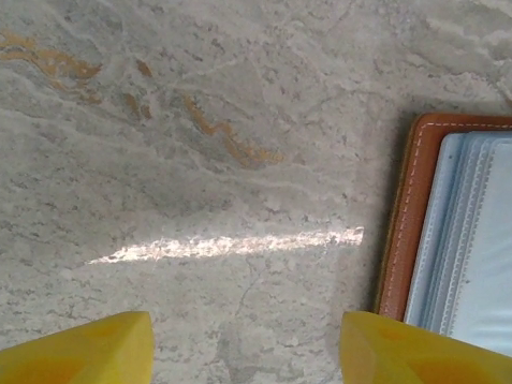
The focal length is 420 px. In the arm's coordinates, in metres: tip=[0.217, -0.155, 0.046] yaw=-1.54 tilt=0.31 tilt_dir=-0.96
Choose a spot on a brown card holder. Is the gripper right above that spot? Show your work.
Brown card holder: at (429, 130)
Where the gripper would land: (214, 262)
Error right in the picture ~ 0.062 m
Error up in the picture ~ 0.038 m
Picture right, in the arm's axes = (cos(yaw), sin(yaw)) = (cos(-1.54), sin(-1.54)) = (0.031, -1.000)
Picture up, in the arm's axes = (-sin(yaw), cos(yaw)) = (1.000, 0.031)
Move = error right * picture right + error up * picture up = 0.062 * (0.031, -1.000) + 0.038 * (1.000, 0.031) = (0.040, -0.061) m
Goal = tip + move = (0.217, -0.155) + (0.040, -0.061) = (0.257, -0.216) m
Distance to move = sqrt(0.040**2 + (-0.061)**2) = 0.073 m
Lined up (within 0.02 m)? 0.073 >= 0.02, so no
